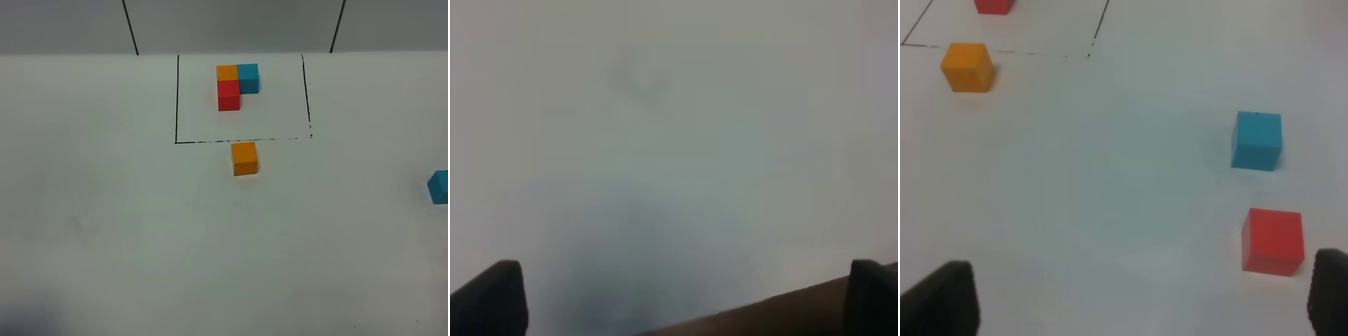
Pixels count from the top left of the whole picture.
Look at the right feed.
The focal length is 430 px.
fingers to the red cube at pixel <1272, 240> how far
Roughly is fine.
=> That's about 25 cm.
